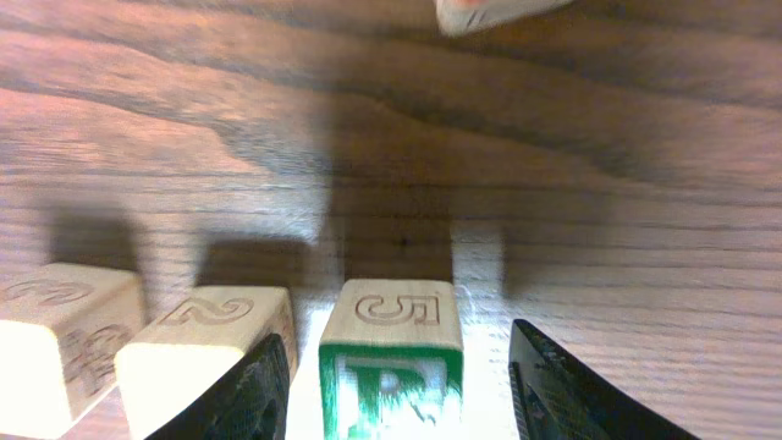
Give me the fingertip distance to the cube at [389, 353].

1.6 cm

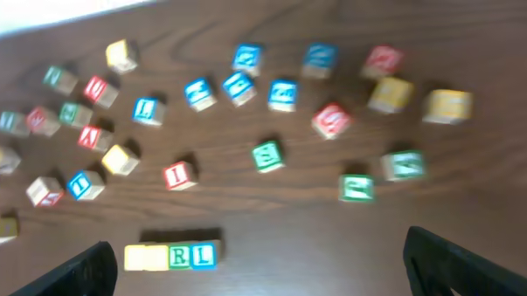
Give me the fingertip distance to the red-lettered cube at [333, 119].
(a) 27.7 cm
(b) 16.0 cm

a

